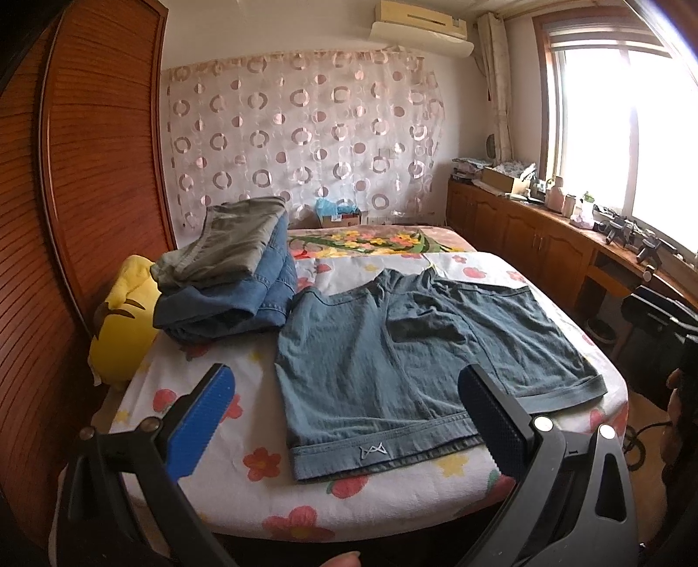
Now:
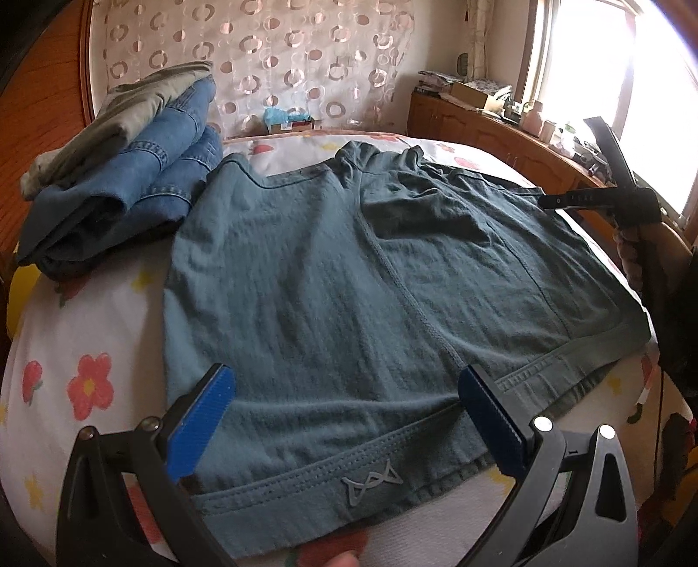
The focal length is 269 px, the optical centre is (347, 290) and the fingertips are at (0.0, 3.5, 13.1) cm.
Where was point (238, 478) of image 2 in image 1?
[316, 441]
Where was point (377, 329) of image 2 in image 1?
[384, 389]
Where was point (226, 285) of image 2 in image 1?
[309, 364]
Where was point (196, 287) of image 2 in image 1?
[294, 364]
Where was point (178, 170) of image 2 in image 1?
[276, 291]
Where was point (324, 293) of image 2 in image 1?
[360, 371]
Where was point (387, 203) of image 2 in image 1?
[400, 320]
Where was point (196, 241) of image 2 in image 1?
[291, 339]
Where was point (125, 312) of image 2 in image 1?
[249, 373]
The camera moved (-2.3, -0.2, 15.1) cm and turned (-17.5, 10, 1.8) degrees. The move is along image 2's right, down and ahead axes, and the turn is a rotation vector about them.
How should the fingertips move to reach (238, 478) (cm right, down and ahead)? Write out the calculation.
In image 1: (316, 441)
Lens distortion: large, but it mostly cancels out here
Without the rotation = (316, 441) rotated by (17.5, -10, -1.8) degrees = (276, 351)
Parallax in y = 351 - 478 = -127 px
Pixels from centre = 351 - 290 = 61 px
Depth = (focal length * move down - pixels from centre * move ahead) / parallax = (269 * (-0.2) - 61 * 15.1) / (-127) = (-53.8 - 921.1) / (-127) = -974.9 / (-127) = 7.7 cm
Right of the camera ≈ -4.1 cm
Down from the camera ≈ 7.1 cm
Offset = (right, down, depth) - fingertips = (-4.1, 7.1, 7.7) - (0.0, 3.5, 13.1) = (-4.1, 3.6, -5.4) cm
Is that point where the fingertips would close? no
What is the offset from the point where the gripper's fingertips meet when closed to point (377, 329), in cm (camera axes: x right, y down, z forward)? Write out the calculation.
In image 1: (384, 389)
Lens distortion: too large to triangulate
Depth by eye ≈ 13.5 cm
Right of the camera = (x - centre x) * depth / focal length = (377 - 347) * 13.5 / 269 = 1.5 cm
Down from the camera = (y - centre y) * depth / focal length = (329 - 290) * 13.5 / 269 = 2.0 cm
Offset = (right, down, depth) - fingertips = (1.5, 2.0, 13.5) - (0.0, 3.5, 13.1) = (1.5, -1.5, 0.4) cm
Is that point where the fingertips would close? maybe
